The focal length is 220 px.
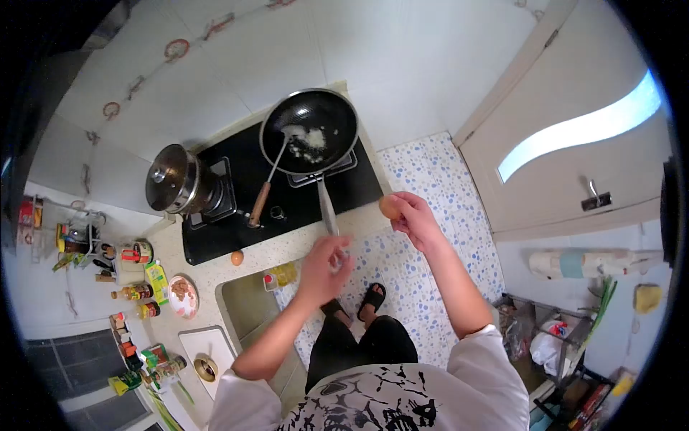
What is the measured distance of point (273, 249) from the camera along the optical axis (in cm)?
70.4

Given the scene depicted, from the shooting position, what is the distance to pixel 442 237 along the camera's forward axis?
1.308ft

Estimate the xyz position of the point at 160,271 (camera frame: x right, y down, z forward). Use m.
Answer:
(-0.793, 0.269, 0.724)

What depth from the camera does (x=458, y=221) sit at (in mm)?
1429

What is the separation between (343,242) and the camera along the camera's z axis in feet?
1.32

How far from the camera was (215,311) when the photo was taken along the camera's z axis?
0.68m

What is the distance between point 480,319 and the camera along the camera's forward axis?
1.079ft

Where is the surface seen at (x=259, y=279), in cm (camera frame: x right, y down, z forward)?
(-45.4, 39.4, 117.1)

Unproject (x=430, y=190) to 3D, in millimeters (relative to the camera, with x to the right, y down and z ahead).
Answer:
(652, -143, 1481)

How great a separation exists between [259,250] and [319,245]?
0.40 meters

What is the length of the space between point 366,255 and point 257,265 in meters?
0.87

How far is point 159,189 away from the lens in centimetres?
51.9

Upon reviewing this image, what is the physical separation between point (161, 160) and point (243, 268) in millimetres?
468

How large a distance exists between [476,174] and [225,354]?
6.068ft

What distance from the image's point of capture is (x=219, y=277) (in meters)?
0.71

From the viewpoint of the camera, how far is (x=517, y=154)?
2.954ft
